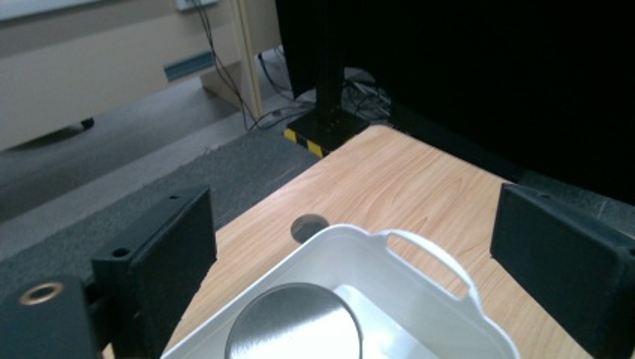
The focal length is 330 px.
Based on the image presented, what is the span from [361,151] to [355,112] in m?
1.247

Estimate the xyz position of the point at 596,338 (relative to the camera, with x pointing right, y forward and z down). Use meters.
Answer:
(0.057, 0.066, 0.033)

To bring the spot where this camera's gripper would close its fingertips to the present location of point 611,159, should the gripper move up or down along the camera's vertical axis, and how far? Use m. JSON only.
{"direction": "up", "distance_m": 0.061}

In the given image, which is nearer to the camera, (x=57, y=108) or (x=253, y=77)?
(x=57, y=108)

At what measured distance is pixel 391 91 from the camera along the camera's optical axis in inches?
57.12

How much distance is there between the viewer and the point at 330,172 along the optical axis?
48.9 centimetres

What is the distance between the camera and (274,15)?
148.8 cm

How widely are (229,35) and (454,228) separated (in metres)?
1.318

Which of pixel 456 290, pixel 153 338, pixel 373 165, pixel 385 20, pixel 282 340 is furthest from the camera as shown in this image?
pixel 385 20

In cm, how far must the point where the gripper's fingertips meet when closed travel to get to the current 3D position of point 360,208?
32.5

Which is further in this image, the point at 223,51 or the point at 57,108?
the point at 223,51

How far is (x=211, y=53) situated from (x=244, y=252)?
4.007ft

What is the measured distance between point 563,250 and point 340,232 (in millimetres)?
229

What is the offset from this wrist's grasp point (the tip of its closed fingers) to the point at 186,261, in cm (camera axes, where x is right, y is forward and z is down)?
(-4.2, -3.4, 1.3)

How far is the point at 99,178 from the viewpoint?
1444 mm

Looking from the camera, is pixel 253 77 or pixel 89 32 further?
pixel 253 77

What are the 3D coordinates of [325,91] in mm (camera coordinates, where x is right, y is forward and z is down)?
(35, 1471, -397)

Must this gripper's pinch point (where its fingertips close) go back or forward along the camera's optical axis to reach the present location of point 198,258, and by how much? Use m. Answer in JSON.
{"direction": "back", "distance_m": 0.028}

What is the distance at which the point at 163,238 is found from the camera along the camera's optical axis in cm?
6.9

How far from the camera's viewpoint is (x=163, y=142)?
1.622 meters

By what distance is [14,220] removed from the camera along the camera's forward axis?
1.284 m

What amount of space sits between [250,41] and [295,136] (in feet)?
1.562

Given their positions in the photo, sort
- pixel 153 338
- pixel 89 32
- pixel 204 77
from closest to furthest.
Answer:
pixel 153 338 < pixel 89 32 < pixel 204 77

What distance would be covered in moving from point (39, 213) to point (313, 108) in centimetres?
131.8

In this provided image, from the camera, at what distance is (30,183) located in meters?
1.439

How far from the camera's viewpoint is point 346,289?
1.136 feet

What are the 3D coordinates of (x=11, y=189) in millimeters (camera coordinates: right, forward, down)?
(-1347, 1417, 42)
